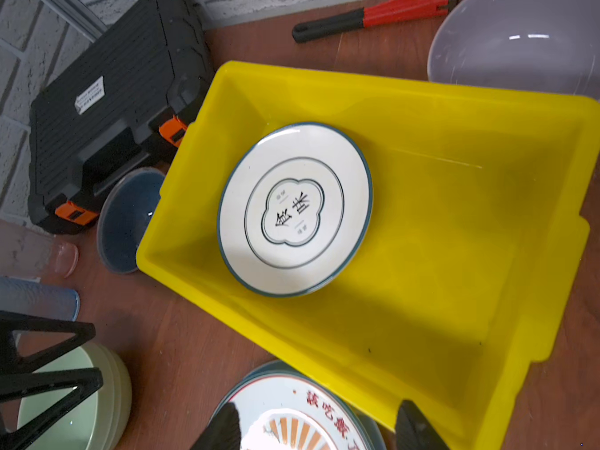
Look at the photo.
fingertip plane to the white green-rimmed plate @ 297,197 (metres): 0.294
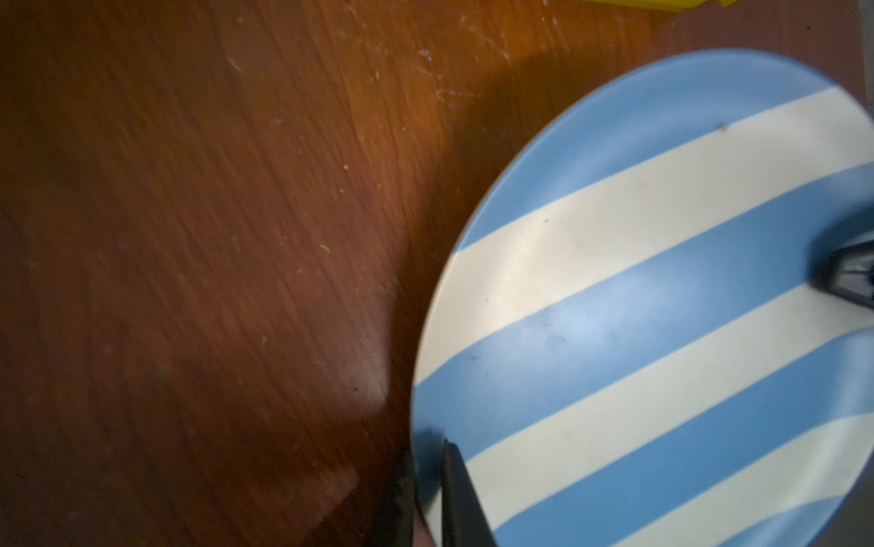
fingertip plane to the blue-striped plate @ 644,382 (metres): 0.023
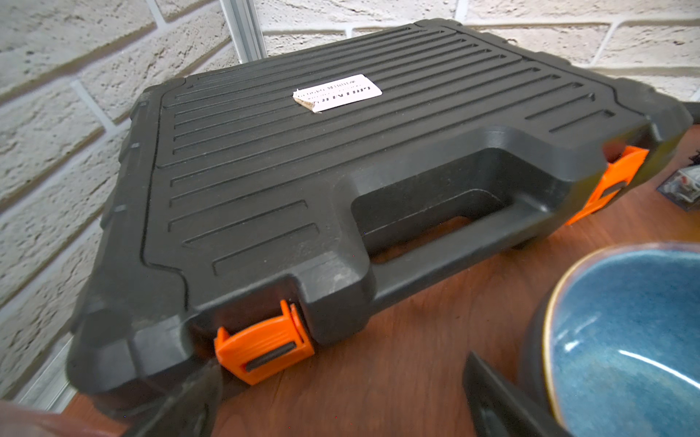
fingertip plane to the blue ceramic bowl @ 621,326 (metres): 0.035
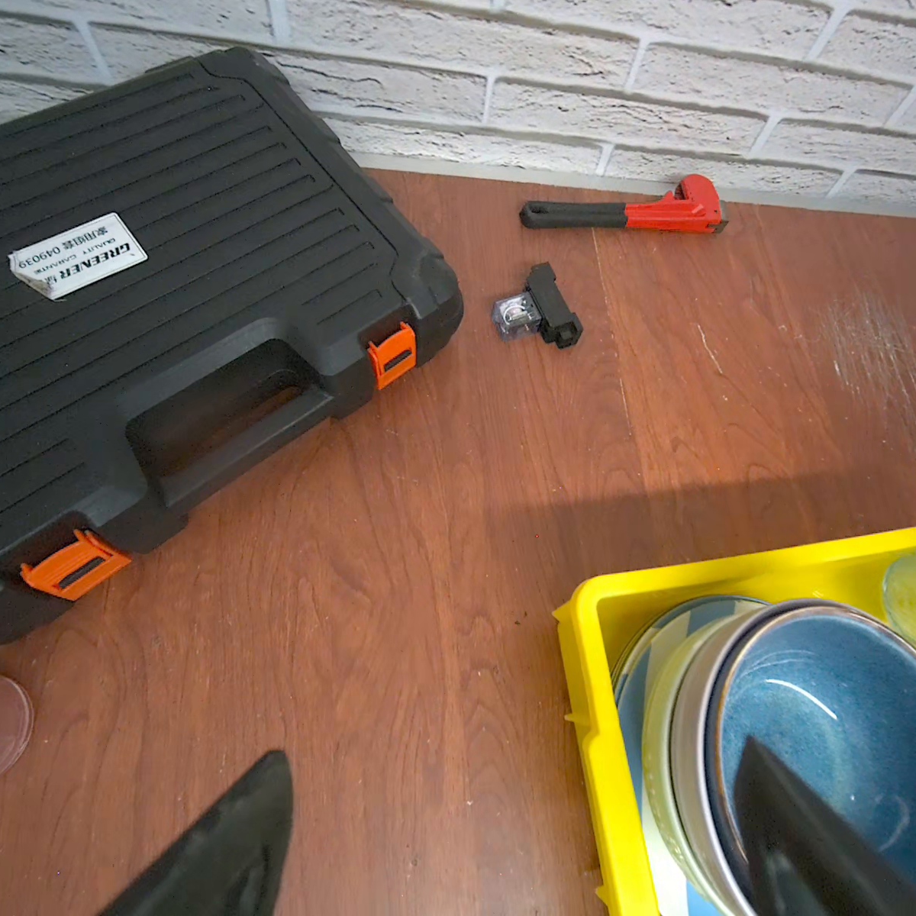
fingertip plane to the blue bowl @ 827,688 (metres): 0.154
